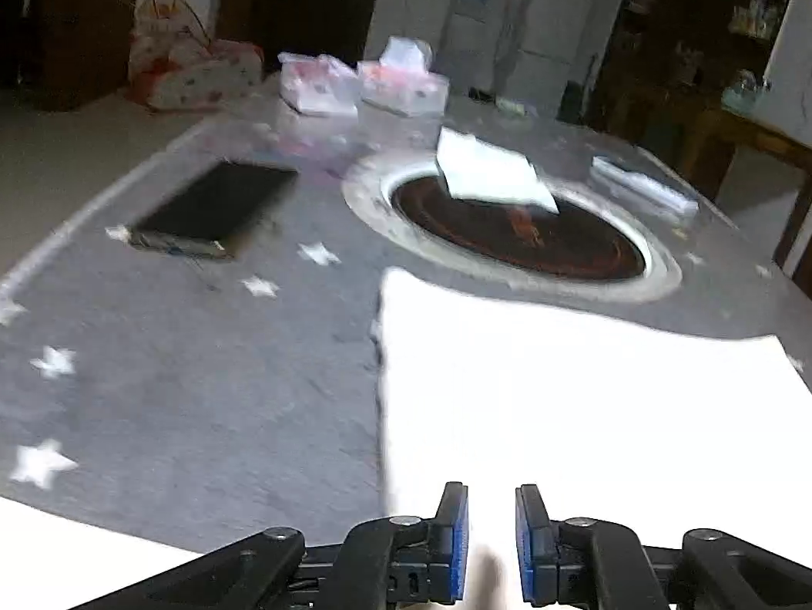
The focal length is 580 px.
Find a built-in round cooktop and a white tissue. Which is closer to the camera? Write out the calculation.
Built-in round cooktop: pixel (570, 240), depth ≈ 50.8 cm
White tissue: pixel (480, 171), depth ≈ 58.9 cm
Depths: 50.8 < 58.9
Answer: built-in round cooktop
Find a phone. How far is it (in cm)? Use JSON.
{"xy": [210, 217], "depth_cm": 34.7}
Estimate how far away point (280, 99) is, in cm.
70.7
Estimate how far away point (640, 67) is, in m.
4.014
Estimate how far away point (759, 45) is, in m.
2.719
